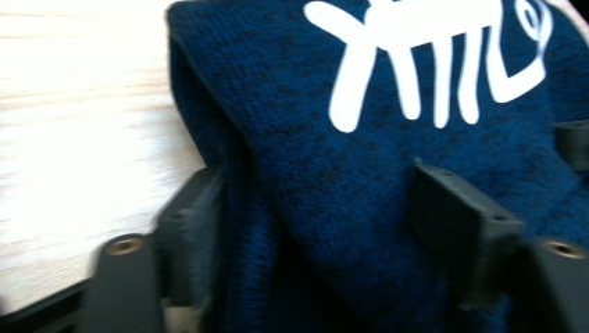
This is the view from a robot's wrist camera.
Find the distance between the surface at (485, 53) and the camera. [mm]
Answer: The surface at (485, 53) sits 108 millimetres from the camera.
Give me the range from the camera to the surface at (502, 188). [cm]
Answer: In this image, the depth of the surface at (502, 188) is roughly 10.5 centimetres.
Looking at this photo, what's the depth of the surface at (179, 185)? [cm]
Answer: The estimated depth of the surface at (179, 185) from the camera is 10.8 centimetres.
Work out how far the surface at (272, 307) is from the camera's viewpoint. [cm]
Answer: The camera is separated from the surface at (272, 307) by 8.2 centimetres.
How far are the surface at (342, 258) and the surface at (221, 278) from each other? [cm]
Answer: The distance separating the surface at (342, 258) and the surface at (221, 278) is roughly 3.2 centimetres.
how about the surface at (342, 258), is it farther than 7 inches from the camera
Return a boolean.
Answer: False
